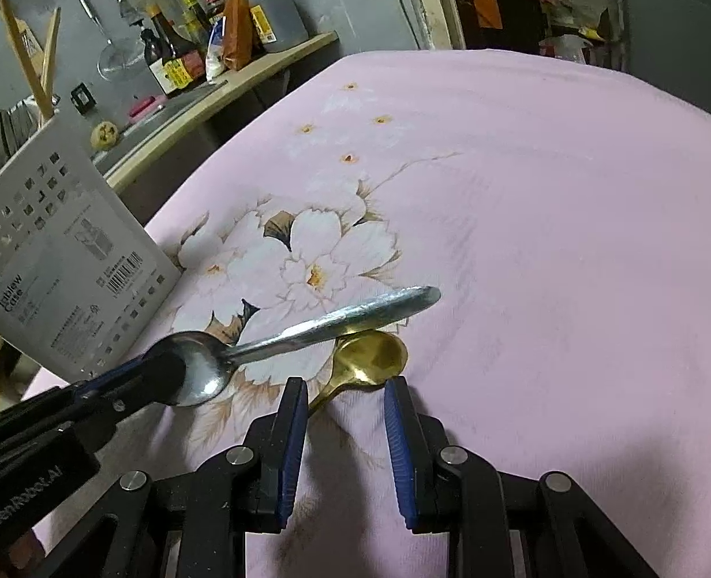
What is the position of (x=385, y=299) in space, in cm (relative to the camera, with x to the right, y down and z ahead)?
(1.3, 0.5, 15.2)

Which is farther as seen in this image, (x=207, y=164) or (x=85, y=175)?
(x=207, y=164)

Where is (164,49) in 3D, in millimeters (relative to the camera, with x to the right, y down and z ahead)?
(-465, -603, 639)

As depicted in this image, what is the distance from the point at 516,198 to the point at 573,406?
0.348 feet

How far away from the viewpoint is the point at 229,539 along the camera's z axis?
50 mm

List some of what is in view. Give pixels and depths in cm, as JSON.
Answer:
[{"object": "silver spoon", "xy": [281, 341], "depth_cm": 15.4}, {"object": "gold spoon", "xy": [368, 357], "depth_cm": 13.7}, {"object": "pink flowered tabletop", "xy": [570, 197], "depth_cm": 15.3}]

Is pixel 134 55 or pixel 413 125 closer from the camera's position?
pixel 413 125

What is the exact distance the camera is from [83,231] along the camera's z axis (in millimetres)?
151

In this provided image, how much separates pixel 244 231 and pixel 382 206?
9.1cm

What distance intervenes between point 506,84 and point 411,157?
0.114 m

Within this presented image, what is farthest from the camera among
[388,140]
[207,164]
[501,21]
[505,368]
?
[501,21]

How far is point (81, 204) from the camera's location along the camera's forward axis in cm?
14.6

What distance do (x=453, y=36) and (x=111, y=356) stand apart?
69.8cm

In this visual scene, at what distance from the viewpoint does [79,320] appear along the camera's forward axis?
158mm

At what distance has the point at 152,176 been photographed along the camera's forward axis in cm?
57.2

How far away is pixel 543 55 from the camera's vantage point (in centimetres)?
101.4

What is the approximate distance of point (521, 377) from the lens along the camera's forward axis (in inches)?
4.45

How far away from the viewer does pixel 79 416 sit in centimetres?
9.3
